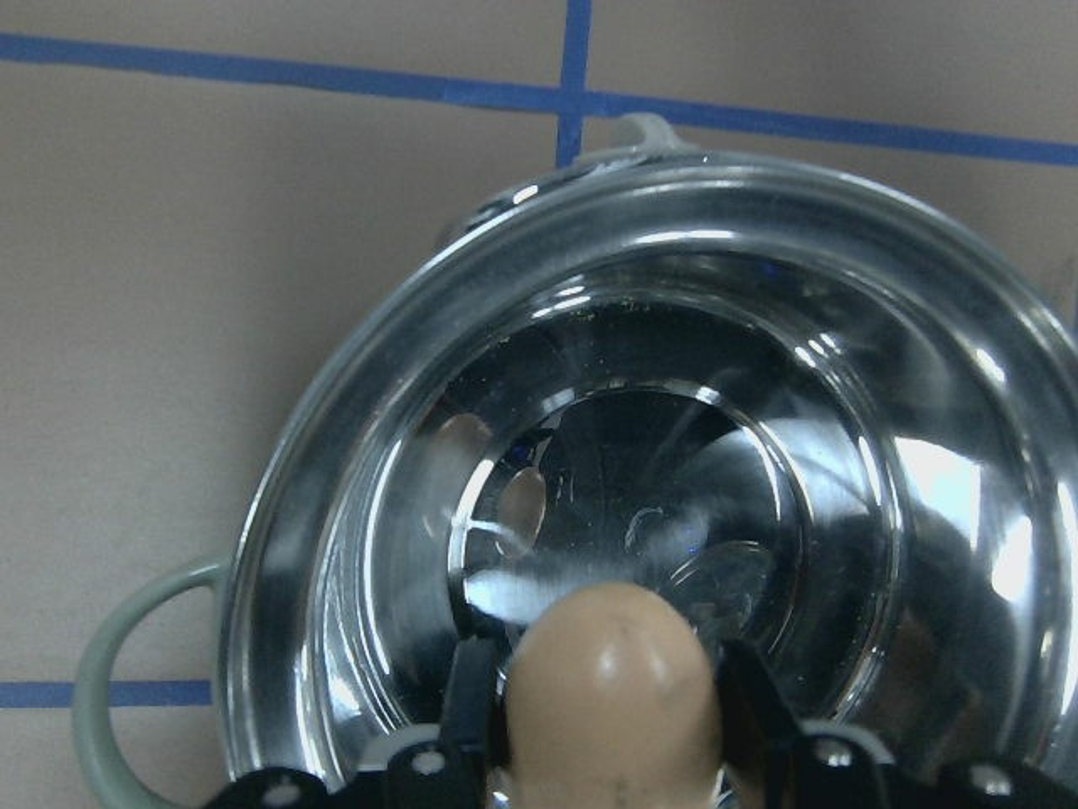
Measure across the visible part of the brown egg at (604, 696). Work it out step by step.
Physical size ≈ 3.9 cm
Edges: (506, 696), (716, 696)
Size in the image = 716 - 506 = 210 px
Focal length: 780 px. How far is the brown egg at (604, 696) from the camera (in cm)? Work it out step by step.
Distance from the camera = focal length × physical size / size in the image = 780 × 3.9 / 210 = 14.5 cm
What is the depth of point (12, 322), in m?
0.28
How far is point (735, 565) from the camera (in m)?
0.29
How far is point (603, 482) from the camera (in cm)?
28.0
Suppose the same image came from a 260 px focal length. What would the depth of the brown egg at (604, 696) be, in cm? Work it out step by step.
Distance from the camera = focal length × physical size / size in the image = 260 × 3.9 / 210 = 4.8 cm
